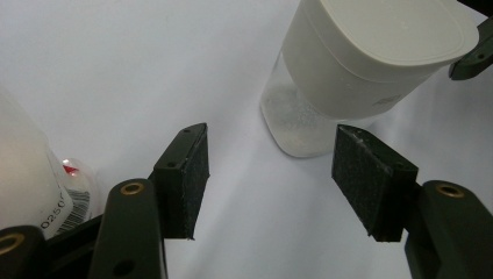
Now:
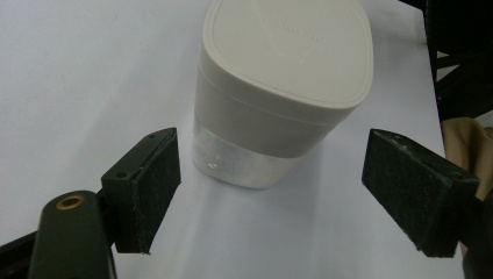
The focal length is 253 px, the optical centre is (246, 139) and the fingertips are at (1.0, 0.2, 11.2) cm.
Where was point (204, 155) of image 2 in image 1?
[273, 103]
